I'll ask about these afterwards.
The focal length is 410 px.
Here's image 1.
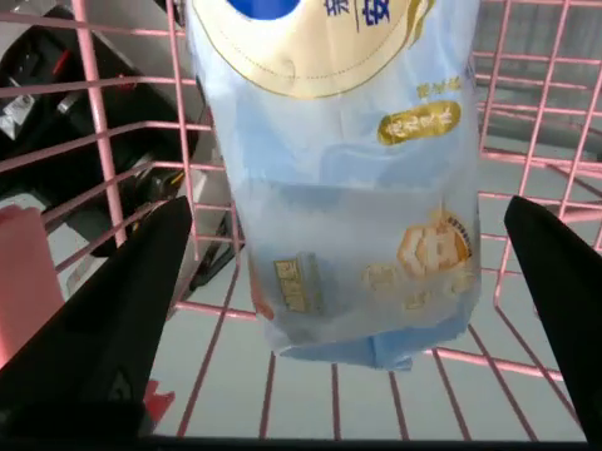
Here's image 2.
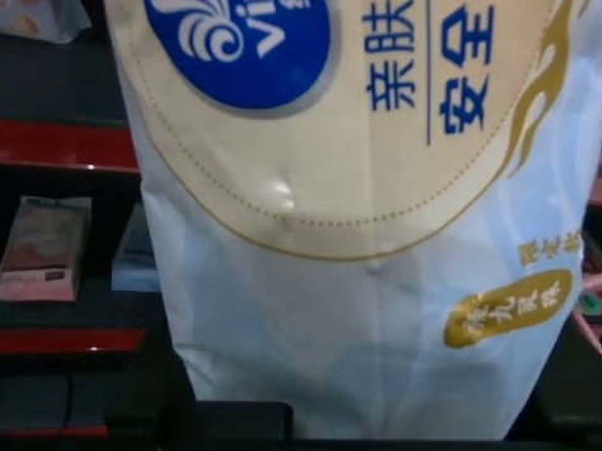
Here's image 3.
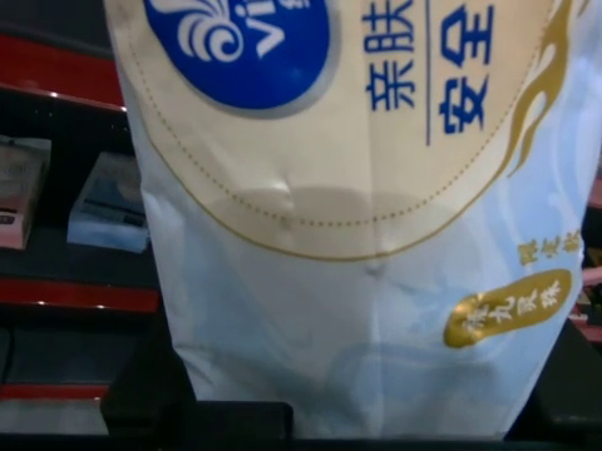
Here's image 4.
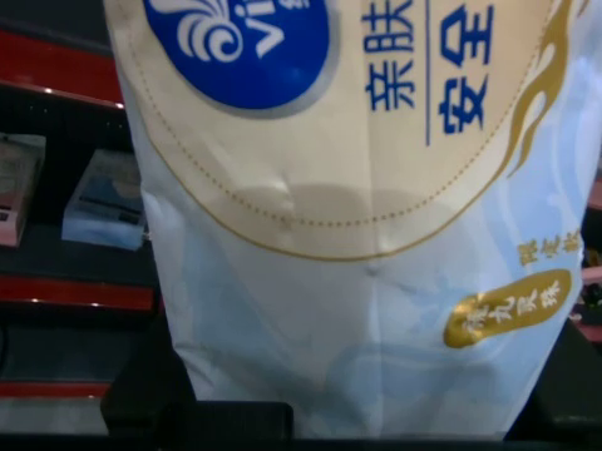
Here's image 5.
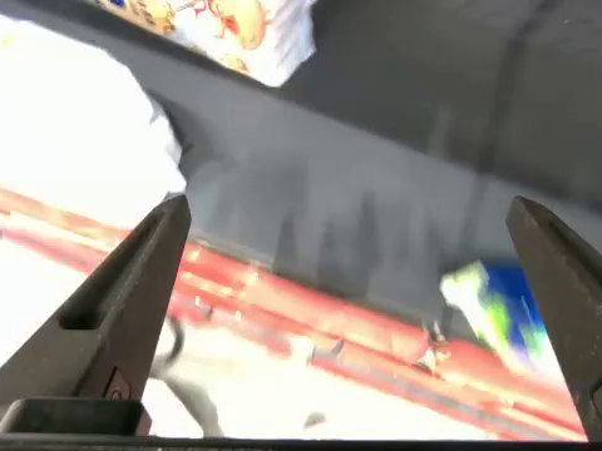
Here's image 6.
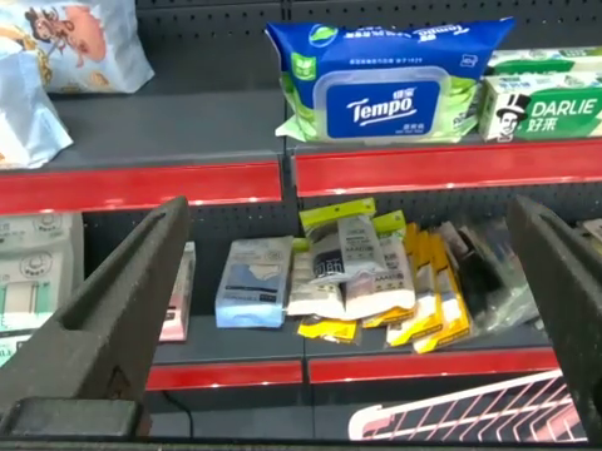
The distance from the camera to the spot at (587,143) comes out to 392 millimeters.
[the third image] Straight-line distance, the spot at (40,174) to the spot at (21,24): 417 millimeters.
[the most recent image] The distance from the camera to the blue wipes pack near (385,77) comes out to 336 millimeters.
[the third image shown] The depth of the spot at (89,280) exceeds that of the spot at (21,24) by 326 millimeters.
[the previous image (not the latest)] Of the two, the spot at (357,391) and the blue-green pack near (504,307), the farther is the spot at (357,391).
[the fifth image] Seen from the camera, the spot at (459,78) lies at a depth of 383 millimeters.
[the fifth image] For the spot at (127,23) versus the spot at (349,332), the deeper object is the spot at (127,23).
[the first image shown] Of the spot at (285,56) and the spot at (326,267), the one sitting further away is the spot at (326,267).
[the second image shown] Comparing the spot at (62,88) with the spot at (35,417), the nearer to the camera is the spot at (62,88).
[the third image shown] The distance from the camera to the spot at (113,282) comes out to 667 millimeters.
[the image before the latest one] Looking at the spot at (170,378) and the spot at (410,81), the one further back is the spot at (410,81).
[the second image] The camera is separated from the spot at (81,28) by 477 millimeters.
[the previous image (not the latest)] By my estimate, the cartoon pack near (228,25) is 294 millimeters from the camera.
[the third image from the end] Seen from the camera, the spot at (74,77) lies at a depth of 344 millimeters.
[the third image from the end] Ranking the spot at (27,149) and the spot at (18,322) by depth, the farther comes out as the spot at (18,322).
